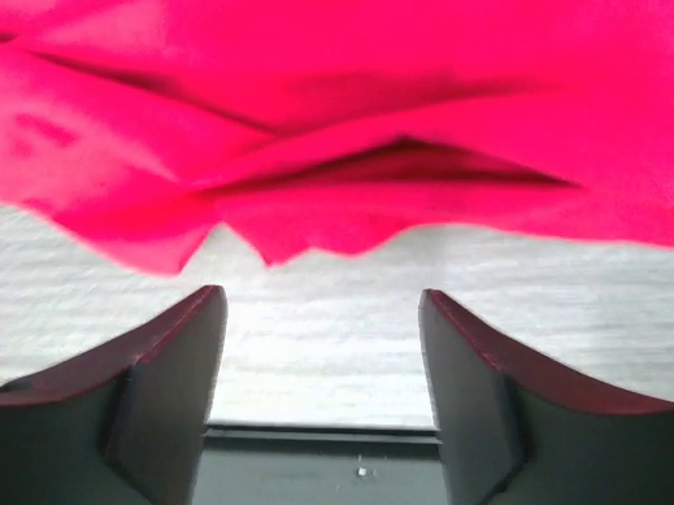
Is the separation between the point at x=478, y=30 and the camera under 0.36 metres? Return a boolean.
true
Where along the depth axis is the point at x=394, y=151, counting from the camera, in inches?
The point at x=394, y=151 sits about 6.6 inches away.
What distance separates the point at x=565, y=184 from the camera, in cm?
About 15.5 centimetres from the camera.
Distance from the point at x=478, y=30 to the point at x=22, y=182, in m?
Best guess: 0.180 metres.
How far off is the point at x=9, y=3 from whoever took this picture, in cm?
It's 16.7 centimetres away.
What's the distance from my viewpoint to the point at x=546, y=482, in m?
About 0.067 metres.
